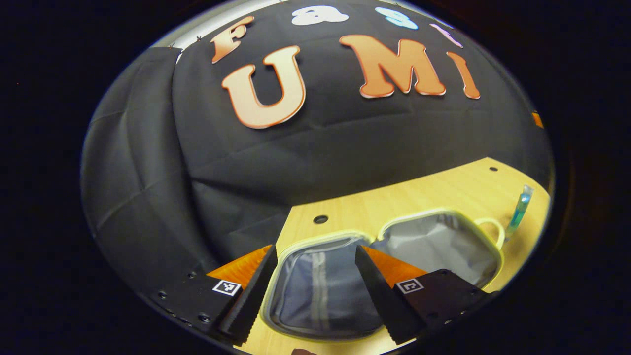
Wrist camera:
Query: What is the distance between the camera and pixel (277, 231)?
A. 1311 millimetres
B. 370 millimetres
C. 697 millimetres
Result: C. 697 millimetres
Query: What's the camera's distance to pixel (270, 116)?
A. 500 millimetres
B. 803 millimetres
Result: A. 500 millimetres
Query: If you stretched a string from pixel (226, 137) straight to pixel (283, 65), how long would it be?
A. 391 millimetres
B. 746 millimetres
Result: A. 391 millimetres
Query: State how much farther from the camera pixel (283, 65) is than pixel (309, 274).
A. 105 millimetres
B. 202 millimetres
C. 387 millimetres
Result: A. 105 millimetres
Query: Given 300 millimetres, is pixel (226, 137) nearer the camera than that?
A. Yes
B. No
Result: B. No
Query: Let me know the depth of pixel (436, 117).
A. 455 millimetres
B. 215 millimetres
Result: A. 455 millimetres
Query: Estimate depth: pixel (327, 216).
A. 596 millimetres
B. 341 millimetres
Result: A. 596 millimetres
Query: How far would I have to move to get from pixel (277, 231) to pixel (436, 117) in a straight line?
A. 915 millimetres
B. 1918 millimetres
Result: A. 915 millimetres
